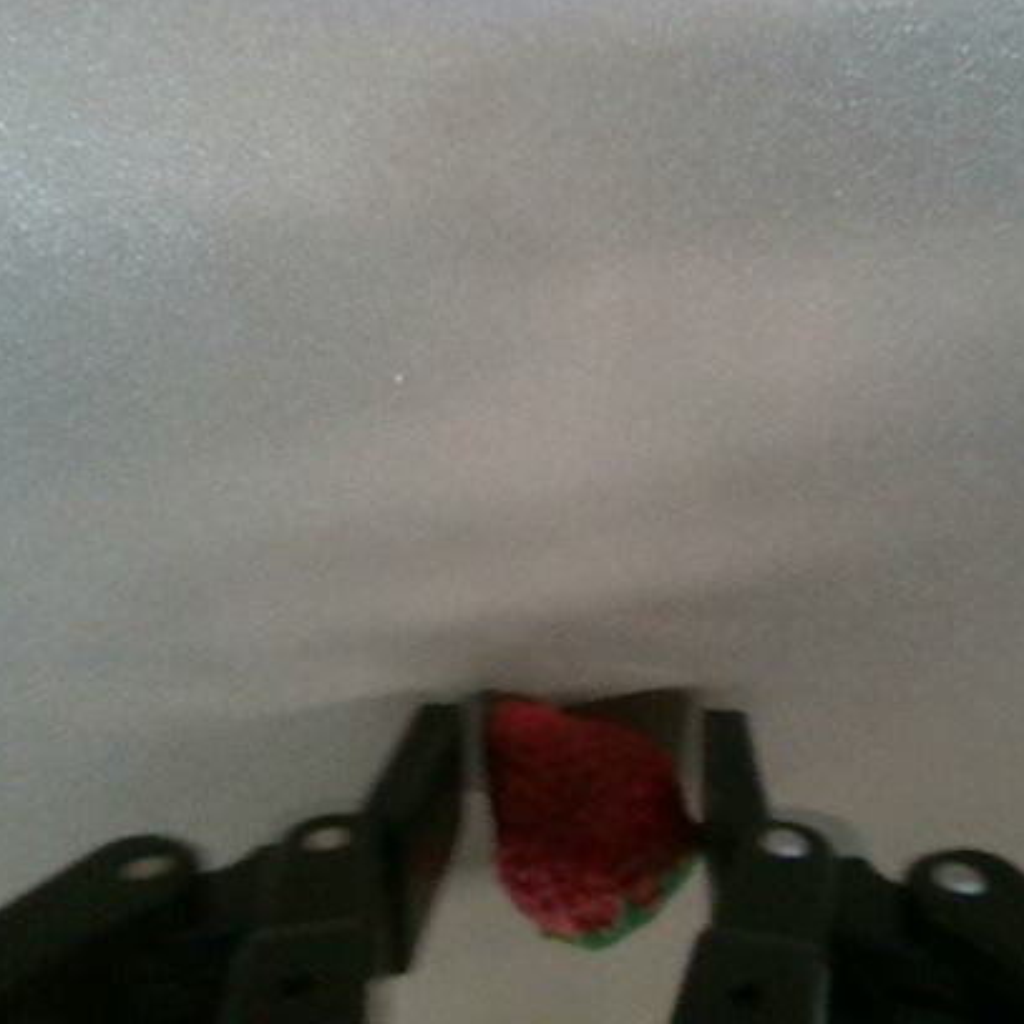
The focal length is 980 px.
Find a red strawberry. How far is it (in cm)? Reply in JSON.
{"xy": [595, 829], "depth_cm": 13.8}
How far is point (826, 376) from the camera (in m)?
0.147
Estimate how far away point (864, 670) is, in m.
0.161
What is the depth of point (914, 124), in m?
0.138
